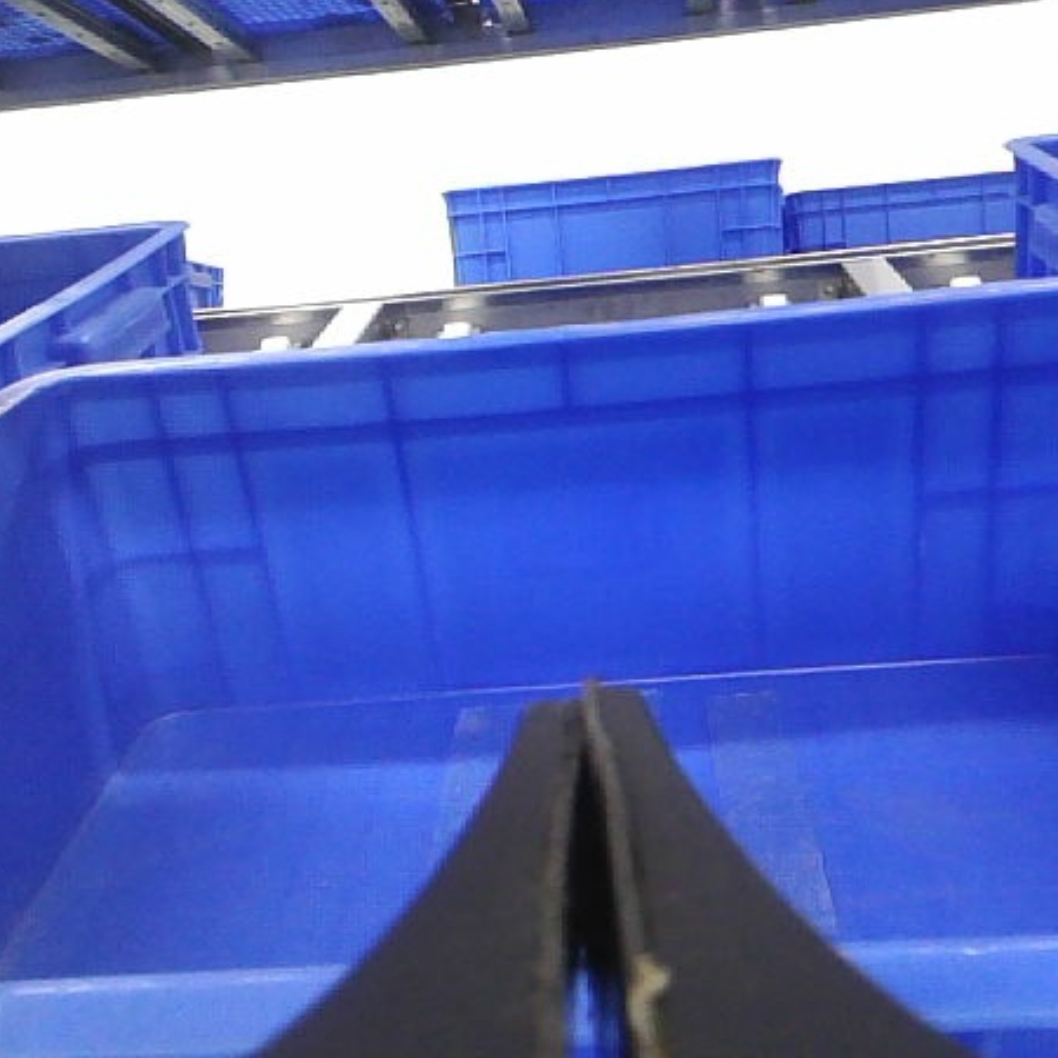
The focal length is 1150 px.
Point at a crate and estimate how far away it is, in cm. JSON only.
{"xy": [706, 212], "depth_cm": 147.3}
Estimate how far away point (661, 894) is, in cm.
7.8
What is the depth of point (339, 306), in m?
1.138
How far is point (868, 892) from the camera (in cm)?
38.1
